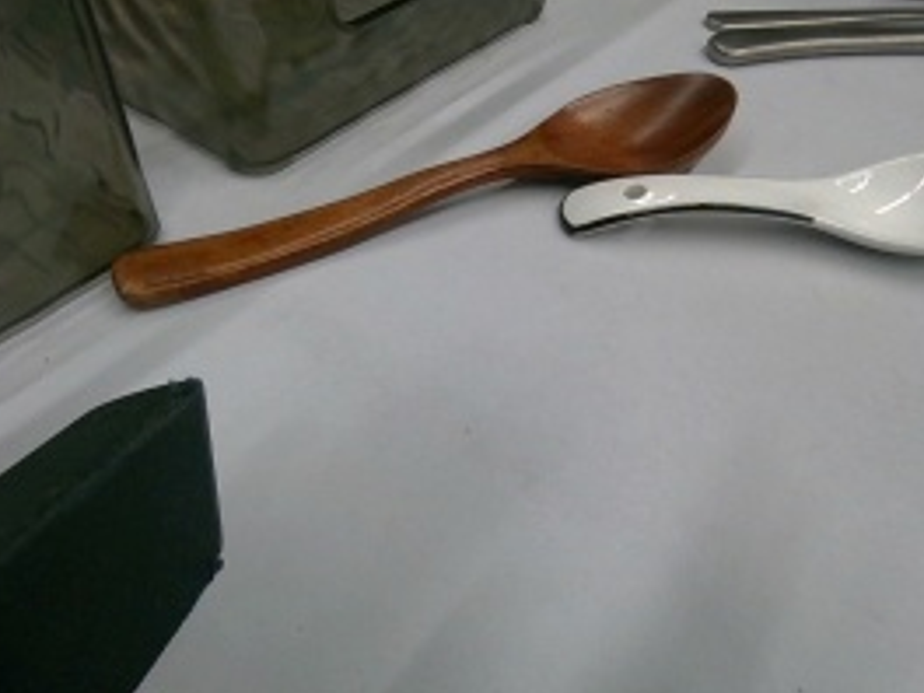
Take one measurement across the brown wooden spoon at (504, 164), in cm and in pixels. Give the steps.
Physical size ~ 17.7 cm
Edge pixels: (114, 267), (734, 105)
Size in pixels = sqrt((734 - 114)**2 + (267 - 105)**2) = 641 px
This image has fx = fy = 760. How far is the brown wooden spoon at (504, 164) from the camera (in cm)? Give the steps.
Distance = focal length * physical size / size in pixels = 760 * 17.7 / 641 = 21.0 cm
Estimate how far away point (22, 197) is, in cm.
15.8
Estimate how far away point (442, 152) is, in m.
0.231
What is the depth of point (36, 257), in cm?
16.7
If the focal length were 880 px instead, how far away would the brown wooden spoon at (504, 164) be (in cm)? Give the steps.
Distance = focal length * physical size / size in pixels = 880 * 17.7 / 641 = 24.3 cm
